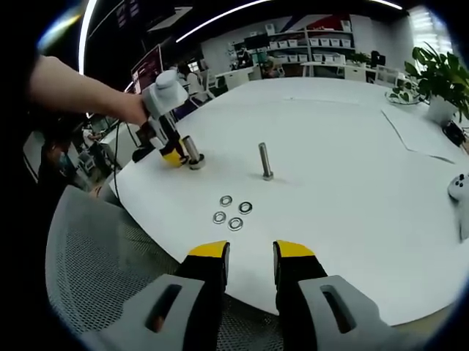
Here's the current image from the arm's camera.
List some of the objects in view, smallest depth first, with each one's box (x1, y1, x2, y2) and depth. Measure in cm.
metal washer: [228, 217, 243, 231], 19.3 cm
metal washer: [213, 211, 226, 224], 20.6 cm
metal washer: [238, 201, 253, 215], 20.8 cm
metal washer: [220, 195, 232, 207], 22.7 cm

